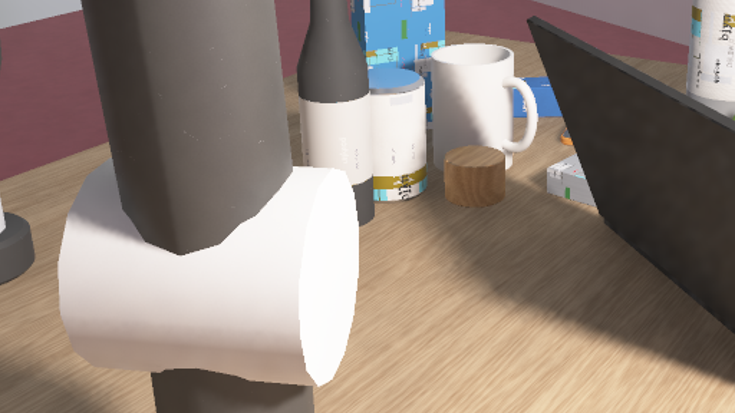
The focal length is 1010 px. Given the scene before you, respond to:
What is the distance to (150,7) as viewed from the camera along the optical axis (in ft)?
1.205

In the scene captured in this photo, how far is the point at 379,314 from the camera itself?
0.742m

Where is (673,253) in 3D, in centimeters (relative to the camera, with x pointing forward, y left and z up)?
(72.7, -22.3, -3.4)

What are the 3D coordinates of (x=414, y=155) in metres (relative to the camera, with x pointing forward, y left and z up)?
(0.914, -0.042, 0.046)

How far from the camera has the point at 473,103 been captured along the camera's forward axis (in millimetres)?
950

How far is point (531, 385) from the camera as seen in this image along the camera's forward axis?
0.649m

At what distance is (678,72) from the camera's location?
1.272 metres

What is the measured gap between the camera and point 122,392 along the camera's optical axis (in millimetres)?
668

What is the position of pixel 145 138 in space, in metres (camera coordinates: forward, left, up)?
(0.395, 0.085, 0.026)

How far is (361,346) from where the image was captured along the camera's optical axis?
704 millimetres

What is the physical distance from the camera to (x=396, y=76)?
91.5cm

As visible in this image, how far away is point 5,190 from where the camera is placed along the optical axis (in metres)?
1.001
